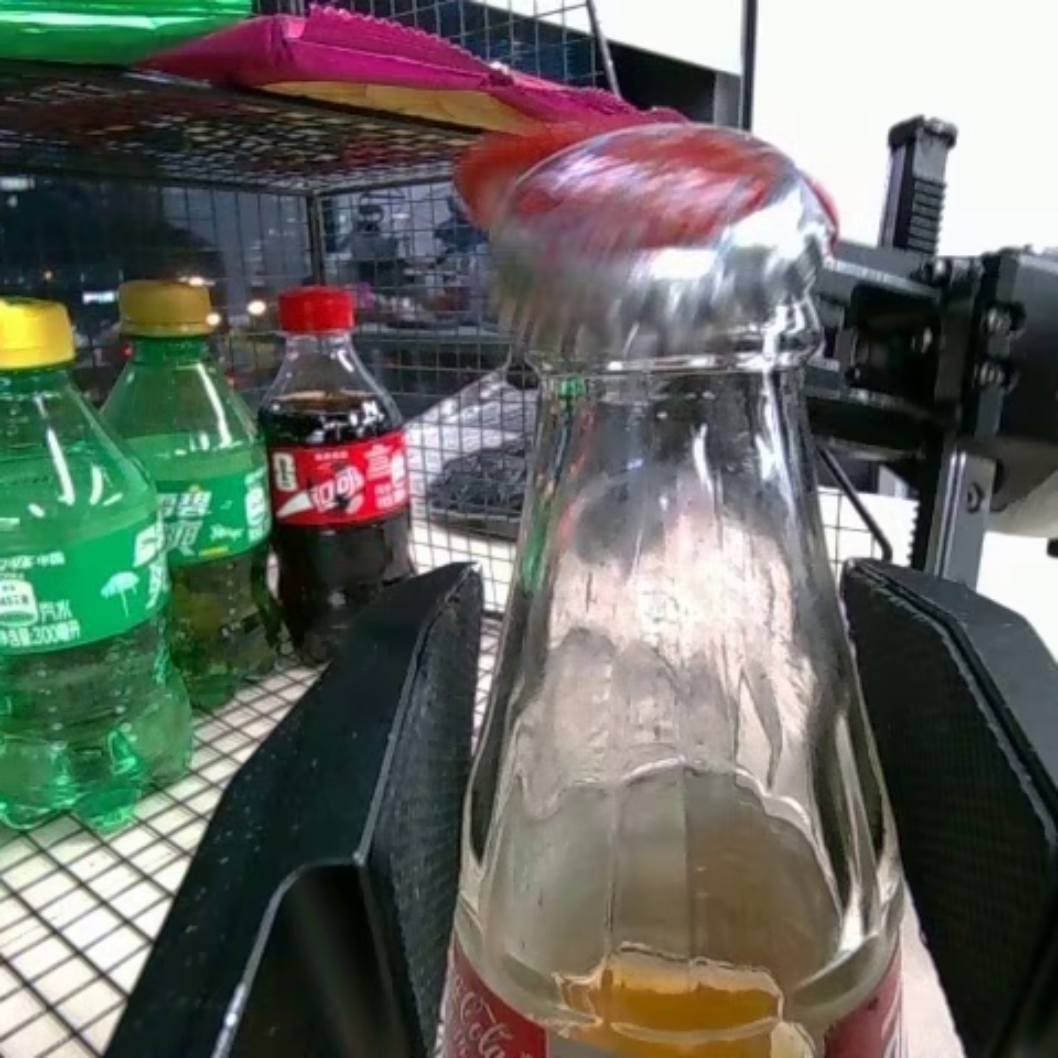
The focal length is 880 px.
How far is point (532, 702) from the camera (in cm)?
8.8
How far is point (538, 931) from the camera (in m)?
0.09
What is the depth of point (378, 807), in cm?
6.3
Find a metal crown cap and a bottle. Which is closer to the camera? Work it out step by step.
Metal crown cap: at (662, 243), depth ≈ 7.9 cm
Bottle: at (36, 505), depth ≈ 24.9 cm
Depths: 7.9 < 24.9
Closer: metal crown cap
